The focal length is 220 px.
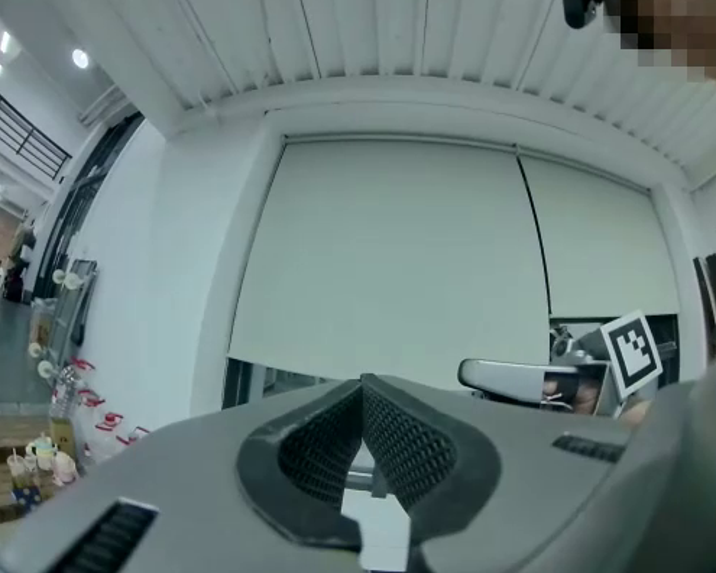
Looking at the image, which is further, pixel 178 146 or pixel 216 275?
pixel 178 146

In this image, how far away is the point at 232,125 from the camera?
1.212 m

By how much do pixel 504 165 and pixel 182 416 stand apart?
224.9 cm

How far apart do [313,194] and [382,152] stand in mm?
517

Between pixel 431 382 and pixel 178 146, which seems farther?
pixel 178 146

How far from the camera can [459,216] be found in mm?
1064

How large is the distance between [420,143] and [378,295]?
1024mm

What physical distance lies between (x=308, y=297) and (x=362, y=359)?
1.284 ft

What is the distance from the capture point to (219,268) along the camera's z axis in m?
0.950

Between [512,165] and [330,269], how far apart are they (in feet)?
4.345

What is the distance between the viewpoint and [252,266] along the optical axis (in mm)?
1131

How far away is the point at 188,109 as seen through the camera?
121.7cm

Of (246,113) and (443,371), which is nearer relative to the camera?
(443,371)

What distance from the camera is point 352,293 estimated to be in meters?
1.038

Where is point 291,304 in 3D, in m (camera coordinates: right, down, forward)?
(-0.331, 0.092, 1.058)

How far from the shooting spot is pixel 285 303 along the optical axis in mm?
1063

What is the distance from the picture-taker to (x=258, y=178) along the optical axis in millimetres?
1140

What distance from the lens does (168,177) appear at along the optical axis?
1.169 m

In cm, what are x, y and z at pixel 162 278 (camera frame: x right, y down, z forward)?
(-107.5, -2.7, 96.1)

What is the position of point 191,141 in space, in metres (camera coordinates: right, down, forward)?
(-1.310, -1.121, 1.240)

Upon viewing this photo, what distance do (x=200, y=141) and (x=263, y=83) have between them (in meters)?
0.644
